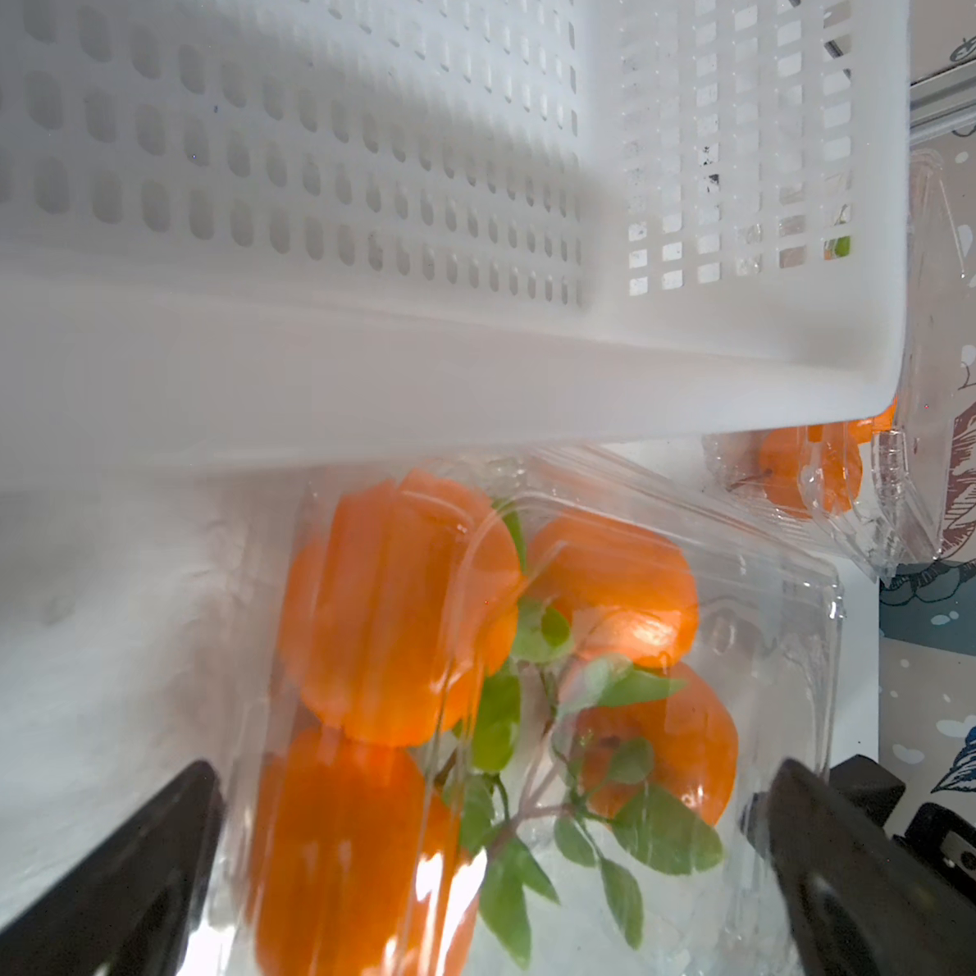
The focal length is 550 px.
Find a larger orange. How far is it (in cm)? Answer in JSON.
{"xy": [361, 896], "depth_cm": 11.7}
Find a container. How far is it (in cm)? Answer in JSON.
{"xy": [426, 222], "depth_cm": 18.5}
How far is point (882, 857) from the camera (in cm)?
7.1
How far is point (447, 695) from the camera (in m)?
0.13
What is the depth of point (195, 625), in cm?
14.0
